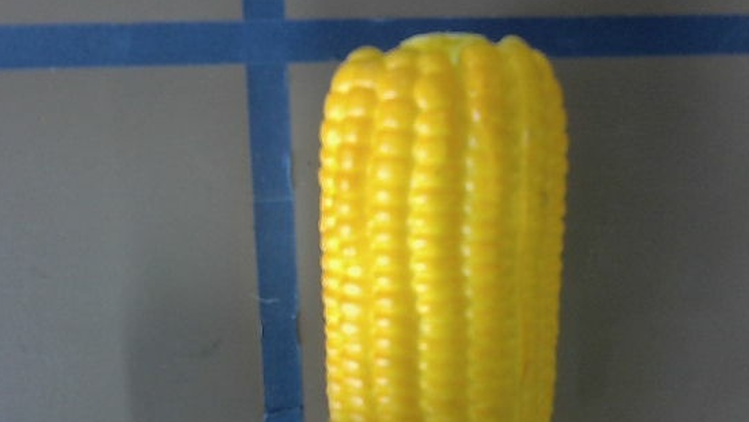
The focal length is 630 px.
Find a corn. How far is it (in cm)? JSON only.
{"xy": [445, 151], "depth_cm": 11.3}
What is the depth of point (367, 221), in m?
0.119
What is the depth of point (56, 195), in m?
0.150
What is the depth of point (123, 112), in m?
0.148
